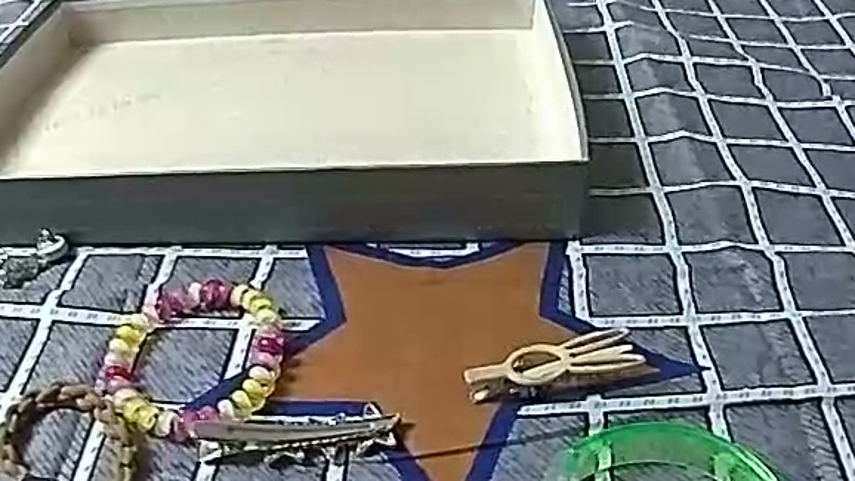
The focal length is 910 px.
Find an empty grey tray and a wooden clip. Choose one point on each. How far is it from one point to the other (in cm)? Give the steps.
Empty grey tray: at (258, 207), depth ≈ 34.8 cm
Wooden clip: at (553, 366), depth ≈ 29.2 cm
Gap across the image ≈ 12.1 cm
Depth gap = 34.8 - 29.2 = 5.6 cm
Distance = √(gap across the image² + depth gap²) = √(12.1² + 5.6²) = 13.3 cm
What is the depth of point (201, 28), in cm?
52.3
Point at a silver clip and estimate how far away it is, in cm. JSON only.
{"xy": [295, 432], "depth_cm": 27.3}
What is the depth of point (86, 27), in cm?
51.8
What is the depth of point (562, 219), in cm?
35.7
